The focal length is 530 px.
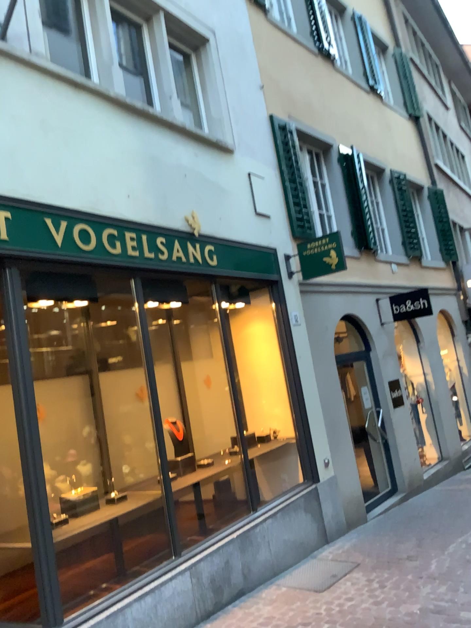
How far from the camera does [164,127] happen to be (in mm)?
4902

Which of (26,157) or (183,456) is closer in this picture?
(26,157)

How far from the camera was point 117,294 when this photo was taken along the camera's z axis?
419 cm

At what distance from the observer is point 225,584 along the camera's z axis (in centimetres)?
428

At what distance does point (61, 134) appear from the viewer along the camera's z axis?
3.86 m

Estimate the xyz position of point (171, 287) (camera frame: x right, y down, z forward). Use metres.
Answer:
(-0.57, -0.18, 4.77)

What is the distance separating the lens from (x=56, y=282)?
12.2 feet

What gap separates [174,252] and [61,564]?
2.60 metres

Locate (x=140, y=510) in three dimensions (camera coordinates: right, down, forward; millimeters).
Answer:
(-729, 1565, 4047)

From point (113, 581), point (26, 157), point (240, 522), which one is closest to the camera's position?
point (26, 157)

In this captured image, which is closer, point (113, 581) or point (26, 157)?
point (26, 157)

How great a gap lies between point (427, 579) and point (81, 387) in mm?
3221

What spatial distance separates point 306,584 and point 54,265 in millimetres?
3329

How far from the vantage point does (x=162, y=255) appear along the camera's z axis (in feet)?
14.9

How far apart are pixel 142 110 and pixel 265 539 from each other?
4.05 metres

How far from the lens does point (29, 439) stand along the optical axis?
317 cm

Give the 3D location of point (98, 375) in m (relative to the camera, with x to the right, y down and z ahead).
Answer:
(-1.19, 0.59, 4.57)

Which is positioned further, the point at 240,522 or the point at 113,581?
the point at 240,522

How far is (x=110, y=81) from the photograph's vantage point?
4.47 m

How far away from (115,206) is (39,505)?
224cm

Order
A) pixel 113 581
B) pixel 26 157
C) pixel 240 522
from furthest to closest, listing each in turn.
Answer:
pixel 240 522
pixel 113 581
pixel 26 157

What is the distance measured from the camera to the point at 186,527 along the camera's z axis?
4465mm

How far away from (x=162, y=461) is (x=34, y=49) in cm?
332
